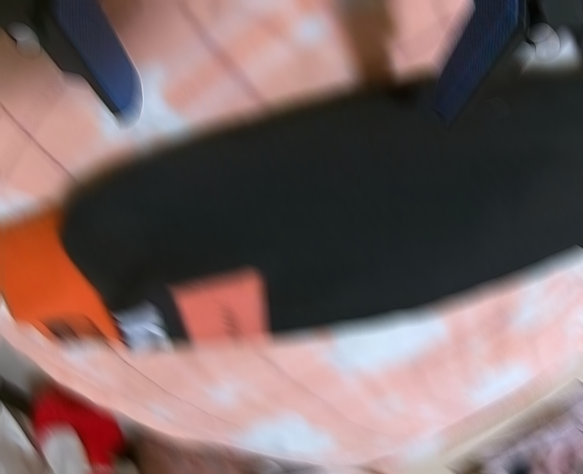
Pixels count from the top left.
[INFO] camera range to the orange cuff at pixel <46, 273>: 0.118 metres
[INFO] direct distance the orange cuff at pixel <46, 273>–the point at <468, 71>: 0.159 metres
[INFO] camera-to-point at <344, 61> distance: 0.112 metres
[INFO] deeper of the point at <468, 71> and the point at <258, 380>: The point at <258, 380>
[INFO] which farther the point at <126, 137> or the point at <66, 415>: The point at <66, 415>
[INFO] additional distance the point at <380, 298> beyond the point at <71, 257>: 0.047 metres
